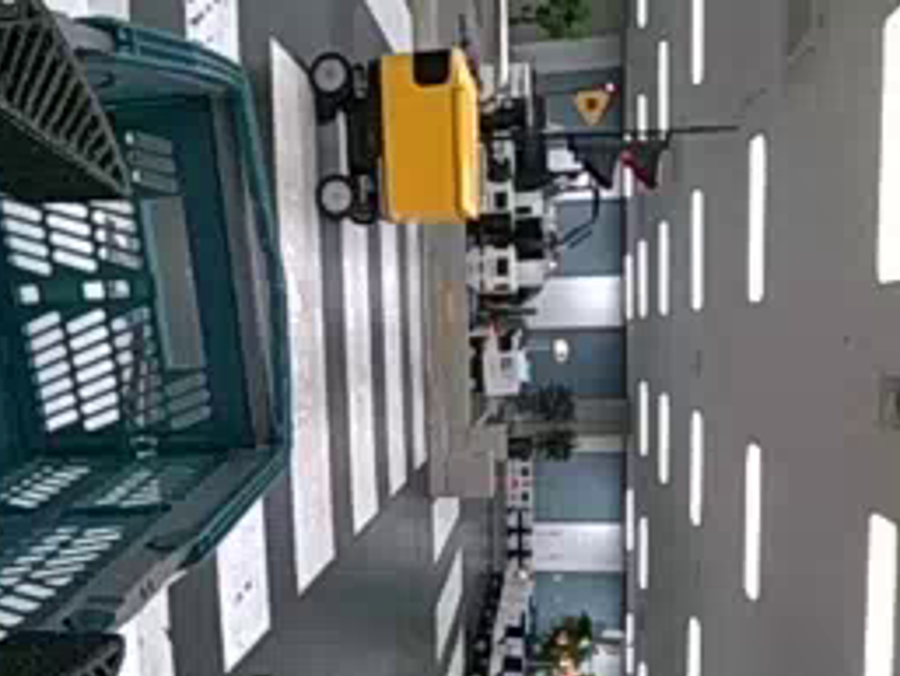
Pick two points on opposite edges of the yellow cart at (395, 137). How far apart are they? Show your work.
Actual size ≈ 69.0 cm
Opposite edges: (393, 59), (398, 220)
Size in pixels = √((398 - 393)² + (220 - 59)²) = 161 px
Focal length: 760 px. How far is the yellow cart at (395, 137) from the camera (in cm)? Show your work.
Depth = focal length × actual size / size in pixels = 760 × 69.0 / 161 = 325.7 cm
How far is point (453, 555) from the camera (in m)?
8.083
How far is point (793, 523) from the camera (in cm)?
510.1
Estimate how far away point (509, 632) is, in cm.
1047.5
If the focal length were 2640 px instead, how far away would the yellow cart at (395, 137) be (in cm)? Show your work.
Depth = focal length × actual size / size in pixels = 2640 × 69.0 / 161 = 1131.4 cm
